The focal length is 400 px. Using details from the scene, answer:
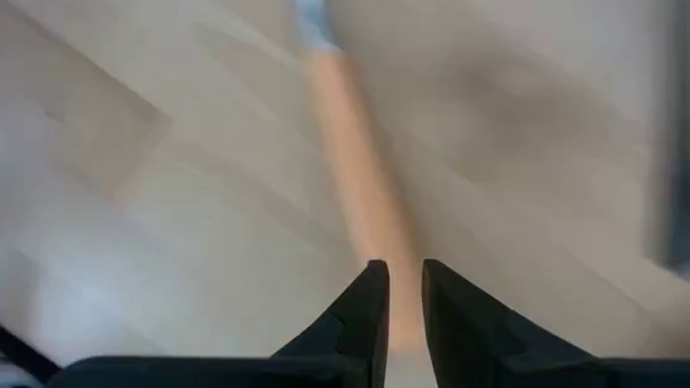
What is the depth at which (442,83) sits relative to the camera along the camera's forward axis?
0.138m

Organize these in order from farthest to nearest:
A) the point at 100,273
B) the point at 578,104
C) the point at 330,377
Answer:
the point at 100,273 > the point at 578,104 > the point at 330,377

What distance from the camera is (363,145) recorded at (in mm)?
148

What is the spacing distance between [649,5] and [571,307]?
10.5cm

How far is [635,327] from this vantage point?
0.458ft

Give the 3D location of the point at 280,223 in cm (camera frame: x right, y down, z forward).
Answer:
(-2.6, 1.2, 16.0)

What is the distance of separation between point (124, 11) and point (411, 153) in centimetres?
12.3

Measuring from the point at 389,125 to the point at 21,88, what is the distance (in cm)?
15.6

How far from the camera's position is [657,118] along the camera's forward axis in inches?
4.98

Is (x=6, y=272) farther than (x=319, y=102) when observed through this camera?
Yes

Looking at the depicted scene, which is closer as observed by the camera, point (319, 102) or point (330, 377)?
point (330, 377)

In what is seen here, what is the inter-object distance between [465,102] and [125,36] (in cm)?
13.2

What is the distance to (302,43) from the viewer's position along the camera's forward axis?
0.145 meters

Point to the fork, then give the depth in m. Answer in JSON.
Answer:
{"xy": [356, 203], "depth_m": 0.152}

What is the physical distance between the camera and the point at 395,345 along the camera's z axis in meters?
0.160

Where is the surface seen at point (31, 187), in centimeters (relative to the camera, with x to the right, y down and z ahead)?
(-14.0, -0.3, 18.1)

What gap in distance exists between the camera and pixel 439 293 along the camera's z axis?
8.0cm

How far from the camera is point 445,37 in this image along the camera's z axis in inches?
5.33
